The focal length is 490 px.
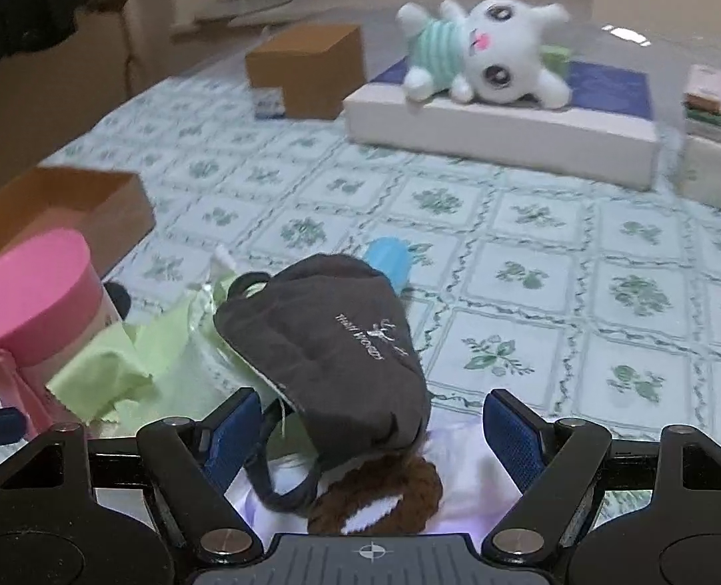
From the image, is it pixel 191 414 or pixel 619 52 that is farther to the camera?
pixel 619 52

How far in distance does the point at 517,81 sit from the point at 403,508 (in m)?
0.45

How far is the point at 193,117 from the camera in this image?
0.71m

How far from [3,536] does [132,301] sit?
0.39m

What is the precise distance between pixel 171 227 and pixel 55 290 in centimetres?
27.8

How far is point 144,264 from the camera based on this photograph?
0.45 meters

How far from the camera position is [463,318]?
0.36 m

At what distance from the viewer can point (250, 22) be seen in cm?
148.5

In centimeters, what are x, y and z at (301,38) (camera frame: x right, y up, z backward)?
(-8.7, 36.8, -65.4)

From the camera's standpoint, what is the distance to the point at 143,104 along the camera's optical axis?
0.79 metres

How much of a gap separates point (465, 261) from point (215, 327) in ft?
0.77

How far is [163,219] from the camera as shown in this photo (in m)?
0.50

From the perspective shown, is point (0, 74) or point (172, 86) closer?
point (172, 86)

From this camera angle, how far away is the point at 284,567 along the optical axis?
0.05m

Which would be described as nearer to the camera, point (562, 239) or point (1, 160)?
point (562, 239)

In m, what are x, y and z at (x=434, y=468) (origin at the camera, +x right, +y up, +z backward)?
(0.028, -0.066, -0.179)

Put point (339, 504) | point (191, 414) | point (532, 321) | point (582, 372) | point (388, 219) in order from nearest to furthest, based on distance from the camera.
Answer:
1. point (339, 504)
2. point (191, 414)
3. point (582, 372)
4. point (532, 321)
5. point (388, 219)

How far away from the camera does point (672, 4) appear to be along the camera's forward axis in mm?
928

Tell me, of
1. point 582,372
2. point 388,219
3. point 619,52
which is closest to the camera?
point 582,372

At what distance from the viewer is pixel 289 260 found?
428 millimetres

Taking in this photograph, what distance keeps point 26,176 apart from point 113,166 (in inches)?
5.36

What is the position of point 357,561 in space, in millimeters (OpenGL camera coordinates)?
(-1, -33, -55)

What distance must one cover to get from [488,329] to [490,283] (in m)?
0.05
